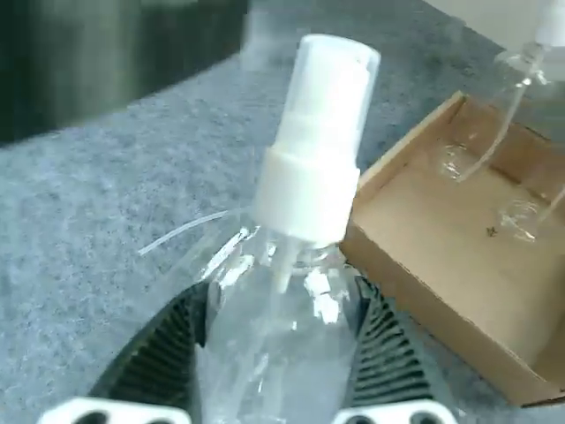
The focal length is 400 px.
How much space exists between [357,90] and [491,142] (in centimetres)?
25.3

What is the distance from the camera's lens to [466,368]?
0.23 metres

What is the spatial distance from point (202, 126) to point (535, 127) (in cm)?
26.5

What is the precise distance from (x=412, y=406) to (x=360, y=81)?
6.5cm

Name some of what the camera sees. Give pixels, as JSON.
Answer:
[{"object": "capped spray bottle", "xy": [297, 264]}]

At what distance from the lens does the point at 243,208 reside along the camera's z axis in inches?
10.56

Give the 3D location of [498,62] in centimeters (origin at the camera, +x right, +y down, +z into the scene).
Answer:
(12.5, -9.1, 24.3)

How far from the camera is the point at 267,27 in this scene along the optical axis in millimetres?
379

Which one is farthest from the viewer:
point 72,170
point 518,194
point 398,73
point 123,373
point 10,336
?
point 398,73

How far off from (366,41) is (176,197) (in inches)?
9.66

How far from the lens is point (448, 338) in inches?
8.82

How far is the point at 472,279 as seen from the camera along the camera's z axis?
25.6 centimetres

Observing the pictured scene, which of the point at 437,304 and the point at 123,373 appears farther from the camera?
the point at 437,304

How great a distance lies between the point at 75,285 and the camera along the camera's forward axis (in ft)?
0.75

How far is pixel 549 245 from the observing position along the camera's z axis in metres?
0.28

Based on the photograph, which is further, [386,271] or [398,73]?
[398,73]

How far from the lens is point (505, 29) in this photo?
39.4 centimetres

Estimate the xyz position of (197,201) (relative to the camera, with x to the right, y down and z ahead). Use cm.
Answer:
(-6.4, -0.7, 26.7)
